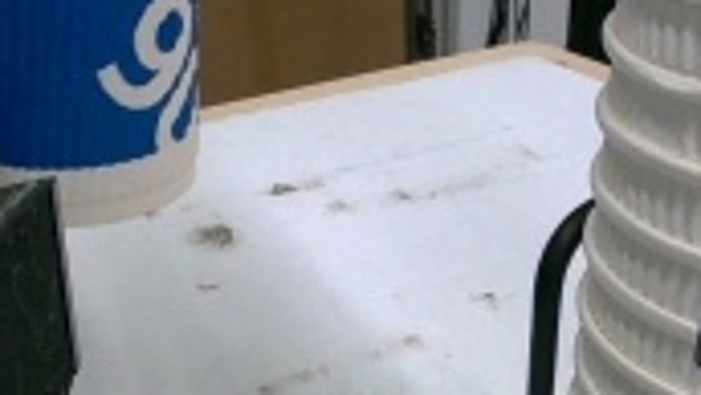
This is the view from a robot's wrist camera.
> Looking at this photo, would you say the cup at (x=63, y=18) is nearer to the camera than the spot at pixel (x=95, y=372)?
Yes
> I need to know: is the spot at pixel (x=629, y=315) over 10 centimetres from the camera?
Yes
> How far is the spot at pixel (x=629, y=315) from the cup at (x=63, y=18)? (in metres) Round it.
Approx. 0.13 metres
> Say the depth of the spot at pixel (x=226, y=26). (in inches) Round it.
Approx. 82 inches
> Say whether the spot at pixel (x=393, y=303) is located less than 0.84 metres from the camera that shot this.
Yes
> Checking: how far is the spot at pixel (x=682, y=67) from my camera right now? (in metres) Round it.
Approx. 0.15 metres
